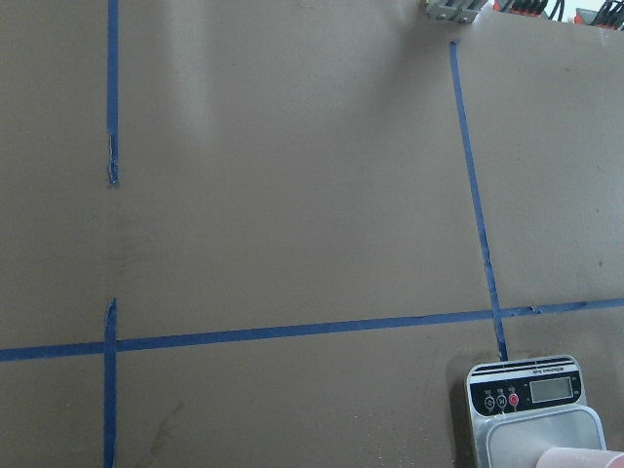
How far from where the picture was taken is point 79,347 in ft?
1.272

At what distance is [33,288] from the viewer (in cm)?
38.8

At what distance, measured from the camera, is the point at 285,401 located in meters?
0.425

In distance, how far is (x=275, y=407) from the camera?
422 mm

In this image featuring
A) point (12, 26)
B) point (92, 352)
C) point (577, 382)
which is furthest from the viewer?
point (577, 382)

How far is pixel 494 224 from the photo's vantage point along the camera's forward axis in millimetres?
538

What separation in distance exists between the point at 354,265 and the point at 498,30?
394mm

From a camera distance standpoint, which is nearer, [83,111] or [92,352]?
[92,352]

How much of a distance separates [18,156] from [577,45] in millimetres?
719

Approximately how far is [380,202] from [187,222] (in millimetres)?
207

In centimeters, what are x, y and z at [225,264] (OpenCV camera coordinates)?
(-8.4, 2.7, 43.8)

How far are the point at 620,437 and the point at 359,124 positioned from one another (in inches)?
18.61

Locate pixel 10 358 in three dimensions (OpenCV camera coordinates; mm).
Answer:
(-249, 100, 372)

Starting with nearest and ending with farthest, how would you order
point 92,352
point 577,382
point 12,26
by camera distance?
point 92,352 < point 12,26 < point 577,382

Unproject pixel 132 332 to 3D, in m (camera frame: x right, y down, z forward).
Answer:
(-0.160, 0.085, 0.402)

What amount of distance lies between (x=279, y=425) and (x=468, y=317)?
0.769 ft

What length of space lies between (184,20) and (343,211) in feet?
0.866

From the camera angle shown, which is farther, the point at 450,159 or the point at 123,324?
the point at 450,159

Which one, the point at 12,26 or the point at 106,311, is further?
the point at 12,26

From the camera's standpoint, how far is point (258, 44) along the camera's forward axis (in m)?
0.502

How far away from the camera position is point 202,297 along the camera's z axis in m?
0.425

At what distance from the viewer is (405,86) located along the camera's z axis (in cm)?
54.5

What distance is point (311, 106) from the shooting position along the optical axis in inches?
19.82
